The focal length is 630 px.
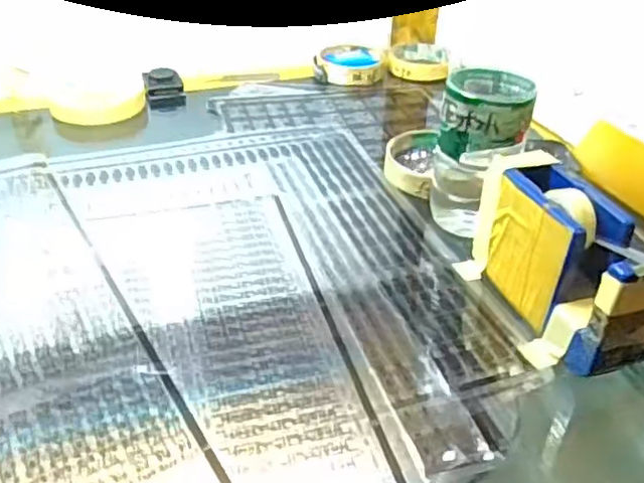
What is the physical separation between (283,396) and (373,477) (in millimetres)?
69

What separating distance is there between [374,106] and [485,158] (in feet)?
0.962

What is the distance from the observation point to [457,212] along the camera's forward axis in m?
0.486

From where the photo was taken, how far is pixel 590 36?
59.6 cm

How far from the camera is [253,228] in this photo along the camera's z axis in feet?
1.580

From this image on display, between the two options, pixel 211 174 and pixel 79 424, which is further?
pixel 211 174

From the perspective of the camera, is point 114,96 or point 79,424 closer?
point 79,424

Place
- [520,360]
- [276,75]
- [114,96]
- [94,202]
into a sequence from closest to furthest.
[520,360]
[94,202]
[114,96]
[276,75]

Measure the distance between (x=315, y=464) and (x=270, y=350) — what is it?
0.083 metres

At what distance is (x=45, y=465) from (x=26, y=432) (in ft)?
0.084

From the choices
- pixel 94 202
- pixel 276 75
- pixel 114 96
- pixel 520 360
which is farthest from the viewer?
pixel 276 75

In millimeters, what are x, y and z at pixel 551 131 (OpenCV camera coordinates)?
(237, -113, 639)

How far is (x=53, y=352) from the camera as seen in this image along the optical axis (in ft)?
1.202

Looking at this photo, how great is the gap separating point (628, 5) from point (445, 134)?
0.829 ft

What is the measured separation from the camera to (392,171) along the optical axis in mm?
549

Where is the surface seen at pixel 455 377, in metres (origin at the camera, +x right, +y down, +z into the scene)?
(0.077, 0.078, 0.359)

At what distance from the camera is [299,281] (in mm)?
429

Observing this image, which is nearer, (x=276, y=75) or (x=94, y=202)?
(x=94, y=202)

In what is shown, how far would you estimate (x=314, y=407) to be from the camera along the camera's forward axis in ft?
1.110

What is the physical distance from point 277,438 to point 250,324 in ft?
0.290

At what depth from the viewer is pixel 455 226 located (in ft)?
1.604

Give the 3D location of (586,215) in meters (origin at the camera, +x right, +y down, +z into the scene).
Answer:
(0.154, -0.015, 0.362)

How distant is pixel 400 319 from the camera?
1.307 feet
